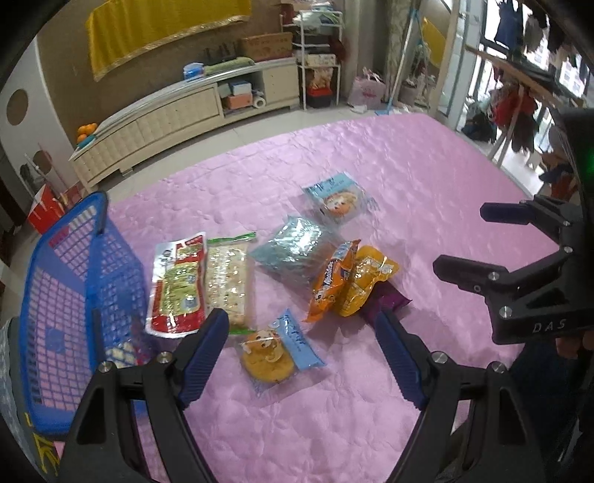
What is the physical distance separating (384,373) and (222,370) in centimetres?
16.7

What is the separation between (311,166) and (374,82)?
158.1 cm

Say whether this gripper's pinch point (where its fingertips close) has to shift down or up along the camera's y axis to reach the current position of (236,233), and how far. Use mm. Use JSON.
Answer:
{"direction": "up", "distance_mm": 55}

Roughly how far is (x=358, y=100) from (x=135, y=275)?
6.030 ft

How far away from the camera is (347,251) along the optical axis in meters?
0.243

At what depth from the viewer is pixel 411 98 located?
1.646 metres

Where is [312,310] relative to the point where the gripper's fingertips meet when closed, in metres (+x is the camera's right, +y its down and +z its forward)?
(0.012, 0.024, 0.084)

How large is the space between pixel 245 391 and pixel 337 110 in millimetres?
1820

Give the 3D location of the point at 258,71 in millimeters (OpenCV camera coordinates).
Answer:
(-282, -1199, 1175)

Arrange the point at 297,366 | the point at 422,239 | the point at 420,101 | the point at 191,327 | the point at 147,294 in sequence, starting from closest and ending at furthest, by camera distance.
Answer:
1. the point at 297,366
2. the point at 191,327
3. the point at 147,294
4. the point at 422,239
5. the point at 420,101

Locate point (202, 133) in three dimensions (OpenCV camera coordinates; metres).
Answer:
(-0.702, -0.820, 1.370)

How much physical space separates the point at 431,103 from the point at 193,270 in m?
2.027

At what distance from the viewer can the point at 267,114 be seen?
147.9 centimetres

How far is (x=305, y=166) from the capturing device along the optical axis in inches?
15.04

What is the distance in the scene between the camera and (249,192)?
0.348 m

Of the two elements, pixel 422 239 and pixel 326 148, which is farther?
pixel 326 148

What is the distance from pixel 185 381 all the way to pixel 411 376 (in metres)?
0.084

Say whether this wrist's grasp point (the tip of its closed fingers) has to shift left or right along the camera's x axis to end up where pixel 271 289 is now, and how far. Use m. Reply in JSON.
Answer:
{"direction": "left", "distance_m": 0.032}

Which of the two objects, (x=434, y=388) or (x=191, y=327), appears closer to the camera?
(x=434, y=388)

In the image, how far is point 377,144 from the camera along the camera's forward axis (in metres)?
0.425

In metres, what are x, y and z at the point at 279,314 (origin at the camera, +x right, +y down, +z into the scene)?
(-0.022, 0.071, 0.238)

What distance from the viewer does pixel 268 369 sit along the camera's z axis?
0.617ft

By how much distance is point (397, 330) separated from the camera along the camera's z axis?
9.2 centimetres

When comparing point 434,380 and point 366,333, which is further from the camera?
point 366,333

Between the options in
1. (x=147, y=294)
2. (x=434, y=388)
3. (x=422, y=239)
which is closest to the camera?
(x=434, y=388)

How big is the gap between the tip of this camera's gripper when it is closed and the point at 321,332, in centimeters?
11.1

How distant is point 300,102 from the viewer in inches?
58.96
